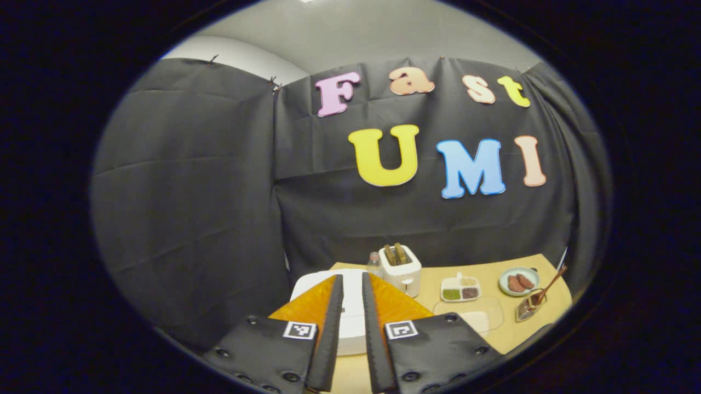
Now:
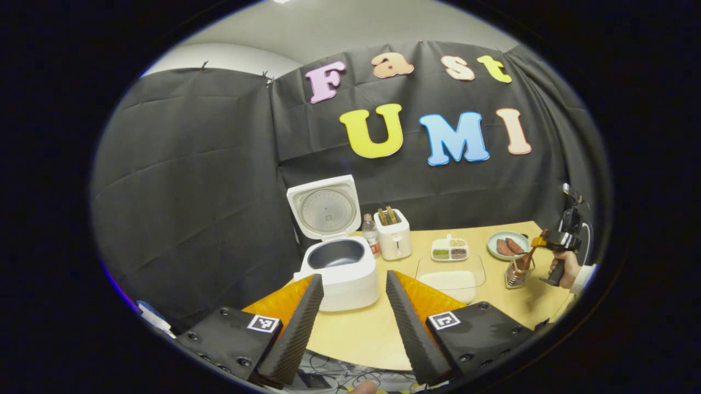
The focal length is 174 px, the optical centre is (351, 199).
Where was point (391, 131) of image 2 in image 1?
[405, 157]
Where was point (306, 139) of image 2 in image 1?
[308, 158]
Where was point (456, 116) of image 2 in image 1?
[475, 143]
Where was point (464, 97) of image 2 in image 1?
[484, 122]
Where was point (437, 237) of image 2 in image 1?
[447, 276]
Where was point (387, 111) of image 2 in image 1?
[402, 133]
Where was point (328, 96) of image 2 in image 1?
[338, 110]
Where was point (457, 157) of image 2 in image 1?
[472, 190]
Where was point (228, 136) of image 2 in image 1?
[222, 143]
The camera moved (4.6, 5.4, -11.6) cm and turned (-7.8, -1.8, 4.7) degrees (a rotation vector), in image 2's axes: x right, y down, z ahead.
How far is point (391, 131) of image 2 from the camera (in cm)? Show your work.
Match in image 1: (405, 157)
Lens distortion: too large to triangulate
Depth by eye ≈ 88.0 cm
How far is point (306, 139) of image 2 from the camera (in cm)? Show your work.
Match in image 1: (308, 158)
Lens distortion: too large to triangulate
Depth by eye ≈ 107.8 cm
